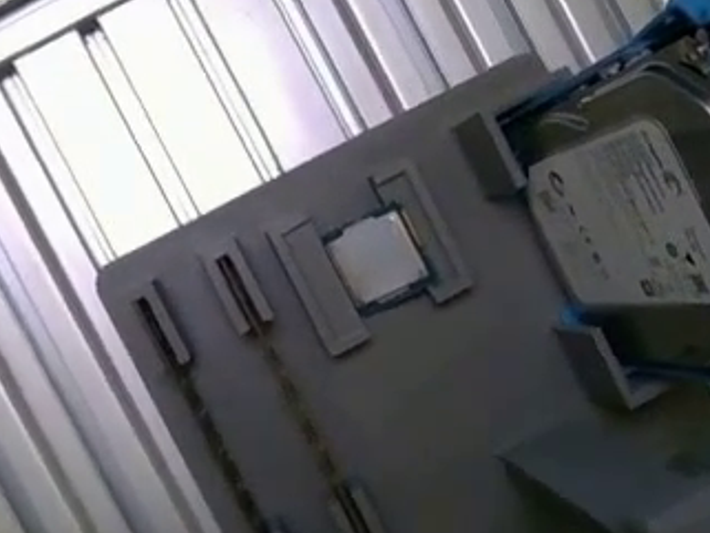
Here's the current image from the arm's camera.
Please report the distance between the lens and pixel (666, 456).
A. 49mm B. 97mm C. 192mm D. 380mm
D
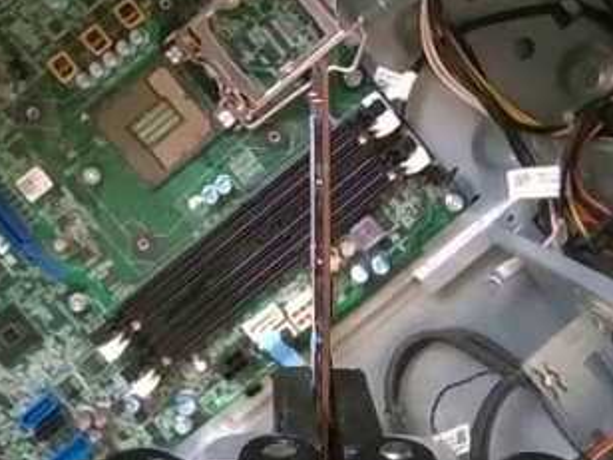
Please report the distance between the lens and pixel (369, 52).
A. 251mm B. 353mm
B
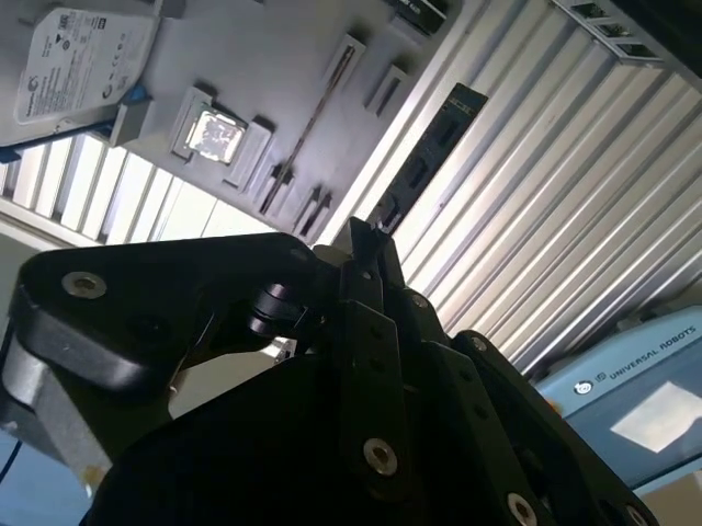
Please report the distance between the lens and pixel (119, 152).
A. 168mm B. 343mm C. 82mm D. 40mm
B
